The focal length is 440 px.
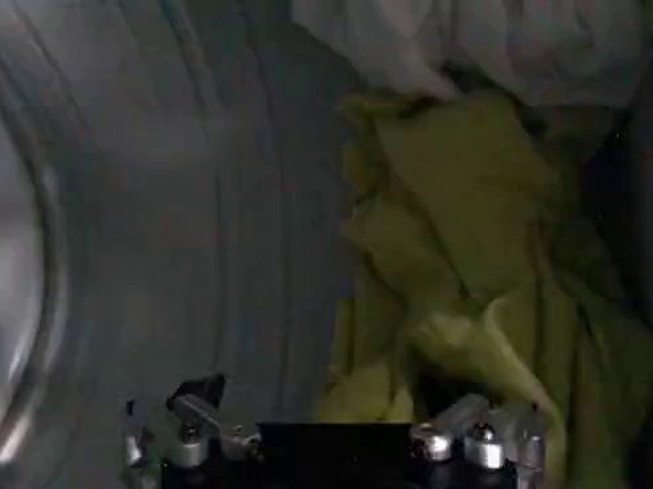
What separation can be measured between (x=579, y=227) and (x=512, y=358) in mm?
82

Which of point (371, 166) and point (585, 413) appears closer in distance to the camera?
point (585, 413)

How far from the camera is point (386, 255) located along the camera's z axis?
0.889ft

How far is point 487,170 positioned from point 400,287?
0.287 ft

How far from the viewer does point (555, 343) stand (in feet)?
0.659

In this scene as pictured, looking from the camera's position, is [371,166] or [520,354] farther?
[371,166]

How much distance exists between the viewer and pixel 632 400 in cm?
20.4

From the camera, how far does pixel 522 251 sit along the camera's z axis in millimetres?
216

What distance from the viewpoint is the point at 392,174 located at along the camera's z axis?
264 mm

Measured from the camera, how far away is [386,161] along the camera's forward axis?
269mm

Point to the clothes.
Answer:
(470,251)

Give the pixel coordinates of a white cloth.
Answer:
(496, 47)

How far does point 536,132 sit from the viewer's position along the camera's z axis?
0.722 feet

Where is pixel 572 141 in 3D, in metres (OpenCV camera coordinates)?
(0.119, -0.050, 0.221)

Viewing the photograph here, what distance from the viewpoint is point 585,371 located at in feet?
0.662

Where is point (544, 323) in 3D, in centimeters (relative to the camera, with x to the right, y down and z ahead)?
(9.9, 3.6, 20.5)

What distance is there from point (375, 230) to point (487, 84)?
0.327 ft
